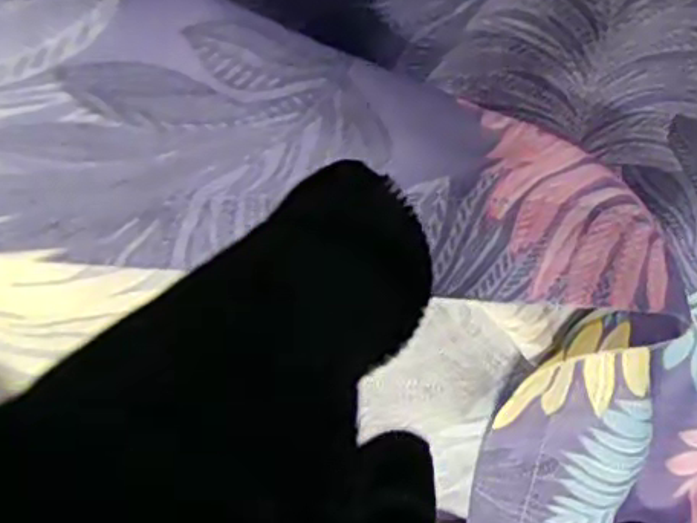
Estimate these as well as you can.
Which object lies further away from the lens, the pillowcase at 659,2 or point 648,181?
point 648,181
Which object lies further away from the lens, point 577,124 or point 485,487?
point 485,487
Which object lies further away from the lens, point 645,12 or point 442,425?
point 442,425
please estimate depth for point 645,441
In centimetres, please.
27.9 centimeters
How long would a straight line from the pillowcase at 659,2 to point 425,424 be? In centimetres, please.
16.6 centimeters
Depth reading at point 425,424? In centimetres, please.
28.1 centimeters
